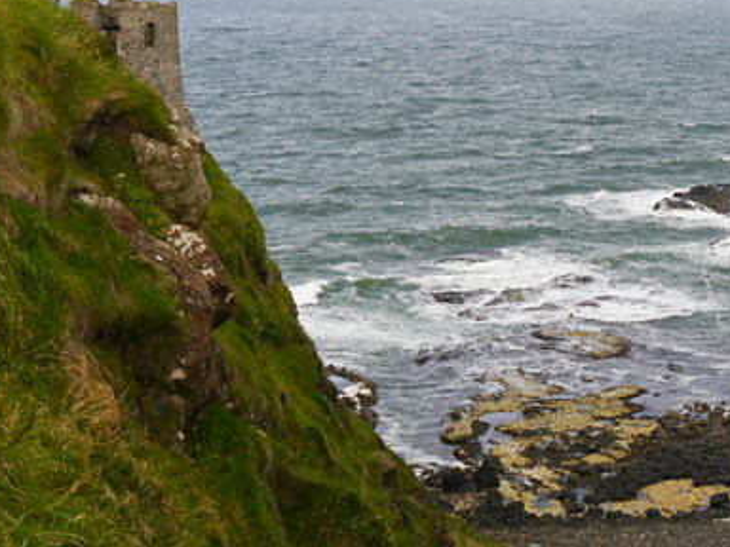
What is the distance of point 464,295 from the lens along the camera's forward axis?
189 ft

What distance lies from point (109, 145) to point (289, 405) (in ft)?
13.1

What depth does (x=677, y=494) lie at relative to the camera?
37.5 m

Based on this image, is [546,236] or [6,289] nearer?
[6,289]

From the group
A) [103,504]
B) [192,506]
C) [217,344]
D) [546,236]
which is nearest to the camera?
[103,504]

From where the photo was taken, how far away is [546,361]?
158 feet

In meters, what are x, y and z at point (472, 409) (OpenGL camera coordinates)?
(3.95, -4.98, -44.29)

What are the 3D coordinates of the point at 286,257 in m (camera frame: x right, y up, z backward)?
(-4.09, 0.84, -64.58)

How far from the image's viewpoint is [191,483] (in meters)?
10.5

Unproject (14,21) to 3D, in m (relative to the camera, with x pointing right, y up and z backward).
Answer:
(-3.45, 2.49, -12.41)

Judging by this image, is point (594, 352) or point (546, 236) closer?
point (594, 352)

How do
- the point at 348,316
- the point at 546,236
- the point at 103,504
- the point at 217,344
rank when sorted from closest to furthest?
the point at 103,504
the point at 217,344
the point at 348,316
the point at 546,236

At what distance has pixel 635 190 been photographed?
254ft

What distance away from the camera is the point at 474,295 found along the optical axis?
57727 mm

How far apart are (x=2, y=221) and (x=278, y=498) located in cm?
456

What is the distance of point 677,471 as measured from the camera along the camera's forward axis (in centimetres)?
3878

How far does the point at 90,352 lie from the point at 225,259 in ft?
20.9

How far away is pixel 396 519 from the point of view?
56.1ft

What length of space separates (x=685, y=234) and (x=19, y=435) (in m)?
62.0

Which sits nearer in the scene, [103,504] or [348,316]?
[103,504]

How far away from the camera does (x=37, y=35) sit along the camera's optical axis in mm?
12627

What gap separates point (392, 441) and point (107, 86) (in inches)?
1166

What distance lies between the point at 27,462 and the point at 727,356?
144 feet
